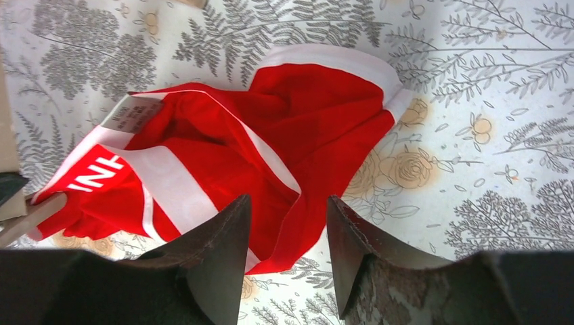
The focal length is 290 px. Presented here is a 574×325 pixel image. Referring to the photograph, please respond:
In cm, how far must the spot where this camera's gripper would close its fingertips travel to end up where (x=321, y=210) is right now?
5.2

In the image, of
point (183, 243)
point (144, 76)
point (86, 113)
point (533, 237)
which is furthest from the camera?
point (86, 113)

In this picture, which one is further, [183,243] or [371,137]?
[371,137]

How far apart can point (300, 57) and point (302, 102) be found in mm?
32

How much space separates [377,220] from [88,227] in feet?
0.81

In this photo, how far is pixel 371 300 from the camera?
2.58 inches

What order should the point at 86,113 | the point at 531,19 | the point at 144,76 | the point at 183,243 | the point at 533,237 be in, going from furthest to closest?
1. the point at 86,113
2. the point at 144,76
3. the point at 533,237
4. the point at 531,19
5. the point at 183,243

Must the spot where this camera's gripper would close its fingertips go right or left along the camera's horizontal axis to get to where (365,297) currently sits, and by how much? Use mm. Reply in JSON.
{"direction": "right", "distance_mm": 19}

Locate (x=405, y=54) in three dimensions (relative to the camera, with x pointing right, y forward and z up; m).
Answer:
(0.077, 0.194, 0.074)

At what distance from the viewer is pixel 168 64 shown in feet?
0.77

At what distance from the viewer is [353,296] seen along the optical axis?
8.3 cm

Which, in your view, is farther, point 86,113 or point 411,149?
point 86,113

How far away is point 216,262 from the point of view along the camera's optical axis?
0.263 ft

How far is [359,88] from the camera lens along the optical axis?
182 mm

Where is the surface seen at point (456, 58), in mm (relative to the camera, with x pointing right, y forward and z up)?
(107, 187, 69)

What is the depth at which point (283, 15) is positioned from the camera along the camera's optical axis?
20.8 centimetres

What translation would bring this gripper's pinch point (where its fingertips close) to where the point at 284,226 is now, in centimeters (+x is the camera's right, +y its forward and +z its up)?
(-0.2, 2.6, -1.9)

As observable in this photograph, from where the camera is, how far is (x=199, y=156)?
202 millimetres

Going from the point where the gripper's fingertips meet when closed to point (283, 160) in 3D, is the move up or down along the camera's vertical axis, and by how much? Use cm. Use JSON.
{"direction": "up", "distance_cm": 2.1}

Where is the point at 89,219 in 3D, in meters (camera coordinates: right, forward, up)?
(-0.175, 0.254, -0.047)

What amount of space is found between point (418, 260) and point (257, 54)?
0.19m

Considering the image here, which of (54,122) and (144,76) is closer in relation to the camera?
(144,76)

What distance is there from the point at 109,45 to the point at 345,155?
0.717ft

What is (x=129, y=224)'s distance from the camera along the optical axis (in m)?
0.23

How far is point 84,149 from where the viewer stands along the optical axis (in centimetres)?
19.8

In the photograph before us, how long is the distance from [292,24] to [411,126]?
11.0cm

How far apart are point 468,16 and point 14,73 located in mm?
384
